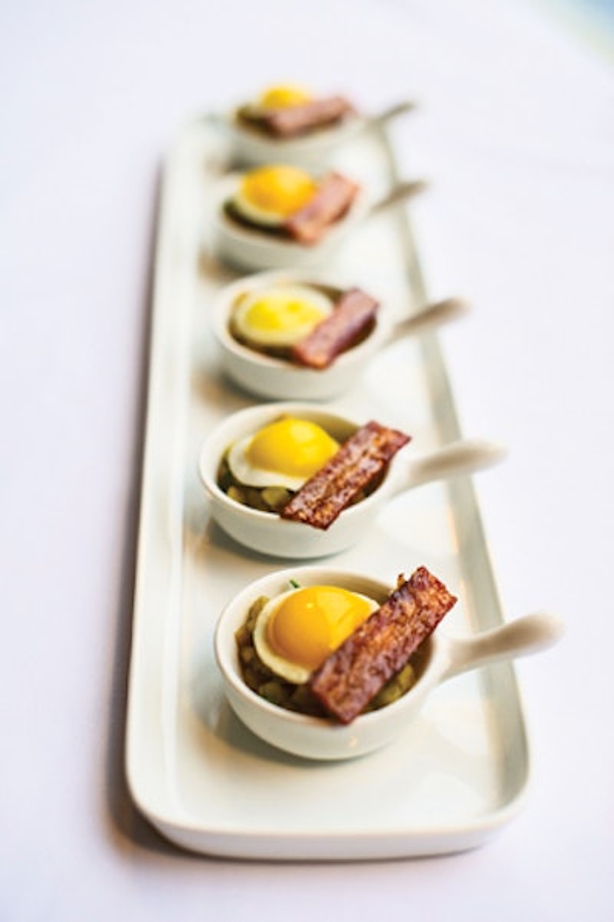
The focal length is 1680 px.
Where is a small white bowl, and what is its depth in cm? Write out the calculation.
Pixel: (386, 717)
Edge pixels: (226, 686), (561, 634)
Apparent span = sqrt((561 - 226)^2 + (686 - 634)^2) = 339 px
Real span ≈ 8.8 cm
Distance from the camera = focal length * real span / apparent span = 1680 * 8.8 / 339 = 43.6 cm
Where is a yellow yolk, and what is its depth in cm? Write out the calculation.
Pixel: (307, 628)
Edge pixels: (260, 657), (366, 596)
Apparent span = sqrt((366 - 260)^2 + (657 - 596)^2) = 122 px
Real span ≈ 3.2 cm
Distance from the camera = focal length * real span / apparent span = 1680 * 3.2 / 122 = 44.1 cm
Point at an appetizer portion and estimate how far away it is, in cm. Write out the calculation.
Pixel: (340, 646)
Edge pixels: (241, 669), (455, 602)
Apparent span = sqrt((455 - 241)^2 + (669 - 602)^2) = 224 px
Real span ≈ 5.9 cm
Distance from the camera = focal length * real span / apparent span = 1680 * 5.9 / 224 = 44.2 cm
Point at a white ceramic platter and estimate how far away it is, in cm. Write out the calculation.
Pixel: (206, 572)
Edge pixels: (206, 118), (341, 855)
Apparent span = sqrt((341 - 206)^2 + (855 - 118)^2) = 749 px
Real span ≈ 21.1 cm
Distance from the camera = focal length * real span / apparent span = 1680 * 21.1 / 749 = 47.3 cm
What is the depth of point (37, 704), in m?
0.462
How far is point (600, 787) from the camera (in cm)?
45.2
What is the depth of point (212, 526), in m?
0.519
